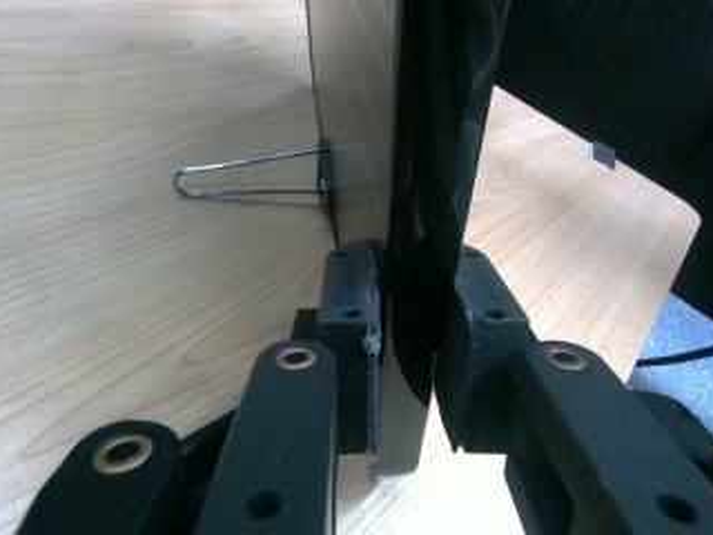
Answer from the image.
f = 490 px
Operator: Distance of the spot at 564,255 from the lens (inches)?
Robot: About 11.5 in
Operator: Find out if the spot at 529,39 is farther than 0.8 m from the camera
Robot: Yes
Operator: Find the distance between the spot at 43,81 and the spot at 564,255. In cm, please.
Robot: About 30.9 cm
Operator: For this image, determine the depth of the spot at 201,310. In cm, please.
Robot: About 18.2 cm
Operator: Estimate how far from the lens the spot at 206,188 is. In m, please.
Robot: About 0.234 m
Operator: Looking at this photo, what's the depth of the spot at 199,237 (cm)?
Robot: About 20.9 cm
